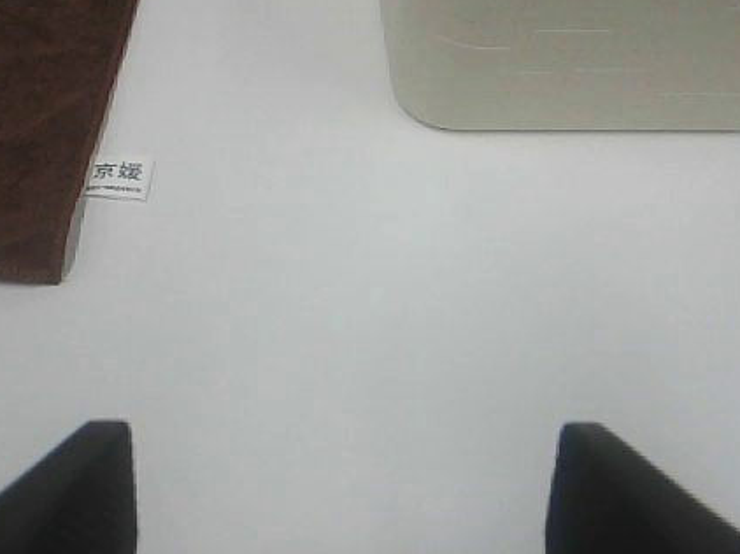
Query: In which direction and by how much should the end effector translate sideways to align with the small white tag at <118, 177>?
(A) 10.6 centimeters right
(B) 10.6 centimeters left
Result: B
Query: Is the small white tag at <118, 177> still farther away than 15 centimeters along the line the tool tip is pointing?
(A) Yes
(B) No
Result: A
